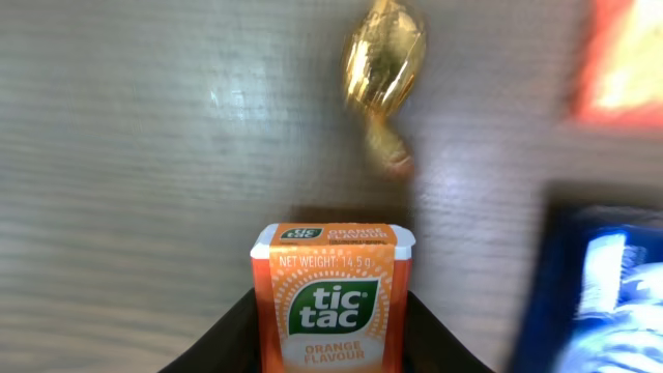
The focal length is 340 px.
Camera distance of point (137, 38)?
Options: 4.8 cm | 21.0 cm | 44.0 cm | 10.1 cm
10.1 cm
Need depth of point (151, 334) from the camera.
Options: 12.6 cm | 17.9 cm | 8.8 cm | 25.5 cm
12.6 cm
What's the z-distance of point (198, 260) from the camera?
Options: 5.5 cm | 11.8 cm | 54.6 cm | 25.4 cm
11.8 cm
Which one is more in the foreground, point (258, 347) or point (136, 253)?
Options: point (136, 253) | point (258, 347)
point (258, 347)
